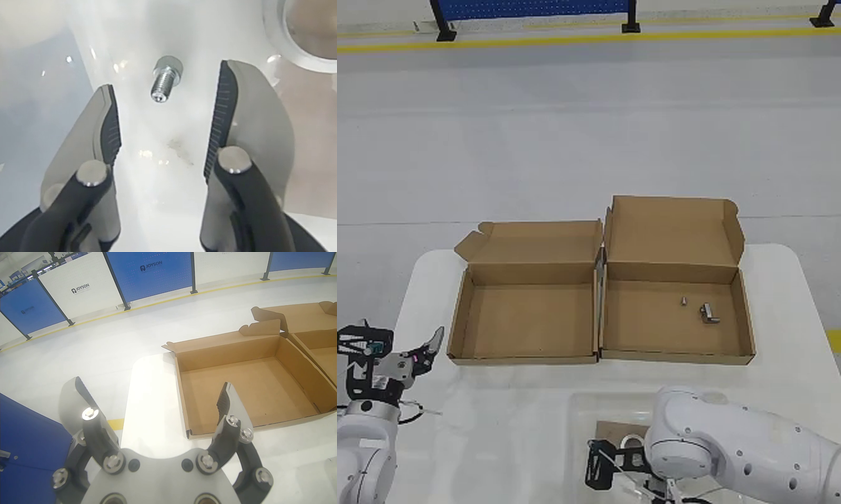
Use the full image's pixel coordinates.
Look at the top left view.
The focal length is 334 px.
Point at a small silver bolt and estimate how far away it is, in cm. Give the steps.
Location: (162, 77)
Endpoints: (158, 102), (172, 56)
Apparent span = √((172 − 158)² + (102 − 56)²) = 48 px
Physical span ≈ 2.2 cm
Distance from the camera = focal length × physical span / apparent span = 334 × 2.2 / 48 = 15.3 cm
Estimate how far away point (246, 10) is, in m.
0.13
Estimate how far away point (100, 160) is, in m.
0.09
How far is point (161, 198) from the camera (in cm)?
21.8
